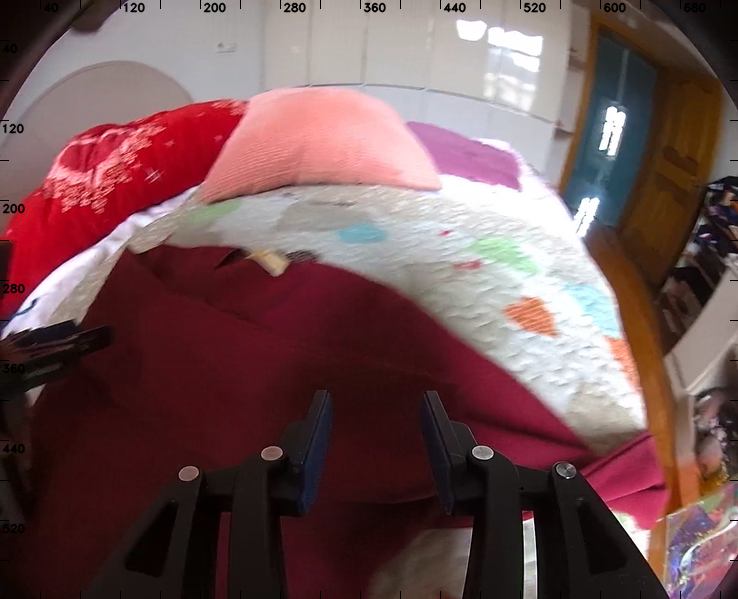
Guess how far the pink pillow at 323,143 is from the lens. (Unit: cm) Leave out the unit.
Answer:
38
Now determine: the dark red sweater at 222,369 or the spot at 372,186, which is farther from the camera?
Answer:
spot at 372,186
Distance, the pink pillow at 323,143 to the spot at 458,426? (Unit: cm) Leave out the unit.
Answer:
44
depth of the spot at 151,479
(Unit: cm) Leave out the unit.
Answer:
12
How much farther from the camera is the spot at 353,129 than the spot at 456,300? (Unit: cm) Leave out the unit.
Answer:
12
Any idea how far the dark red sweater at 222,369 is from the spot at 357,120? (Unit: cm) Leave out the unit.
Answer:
43
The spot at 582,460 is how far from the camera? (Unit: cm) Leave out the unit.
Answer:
13
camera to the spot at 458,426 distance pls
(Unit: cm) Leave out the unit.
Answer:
9
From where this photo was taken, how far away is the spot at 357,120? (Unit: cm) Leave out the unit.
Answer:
38
